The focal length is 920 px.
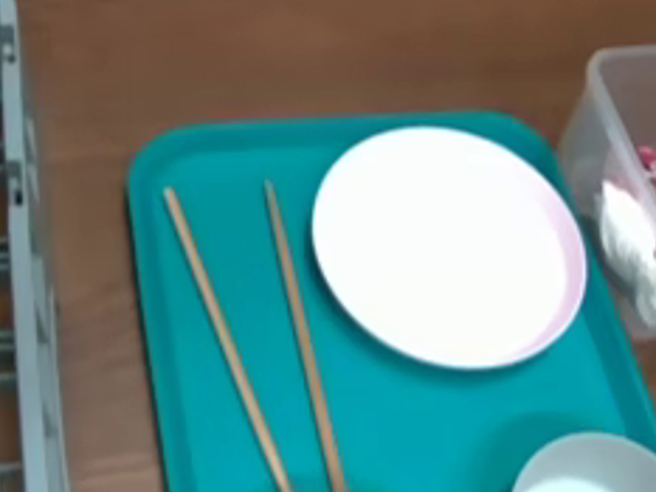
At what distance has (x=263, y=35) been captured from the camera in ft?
2.270

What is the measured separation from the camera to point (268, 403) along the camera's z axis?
53.4 centimetres

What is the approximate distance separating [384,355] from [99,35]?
306mm

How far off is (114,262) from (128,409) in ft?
0.317

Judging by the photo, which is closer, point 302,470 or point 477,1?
point 302,470

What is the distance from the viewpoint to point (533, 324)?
58.2cm

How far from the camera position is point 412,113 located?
2.201 feet

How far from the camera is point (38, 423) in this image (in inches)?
15.91

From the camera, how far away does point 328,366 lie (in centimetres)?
55.4

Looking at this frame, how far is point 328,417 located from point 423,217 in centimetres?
16.0

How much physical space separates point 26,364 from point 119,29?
0.326 m

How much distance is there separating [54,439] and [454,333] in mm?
253

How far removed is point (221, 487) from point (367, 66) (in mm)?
341

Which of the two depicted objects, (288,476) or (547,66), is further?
(547,66)

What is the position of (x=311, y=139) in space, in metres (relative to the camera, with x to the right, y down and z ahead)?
(-0.011, -0.072, 0.638)

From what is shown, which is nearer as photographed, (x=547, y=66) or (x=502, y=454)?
(x=502, y=454)

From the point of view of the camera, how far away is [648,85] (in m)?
0.638

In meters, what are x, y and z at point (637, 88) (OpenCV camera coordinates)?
(0.216, -0.109, 0.638)

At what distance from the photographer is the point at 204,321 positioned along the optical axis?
55.5cm

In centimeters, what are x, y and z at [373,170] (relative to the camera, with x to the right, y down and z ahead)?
(3.1, -5.0, 61.9)

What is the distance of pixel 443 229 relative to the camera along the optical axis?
61.8cm

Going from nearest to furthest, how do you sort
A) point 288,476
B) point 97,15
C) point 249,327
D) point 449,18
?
point 288,476, point 249,327, point 97,15, point 449,18

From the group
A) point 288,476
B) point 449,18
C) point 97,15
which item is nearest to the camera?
point 288,476
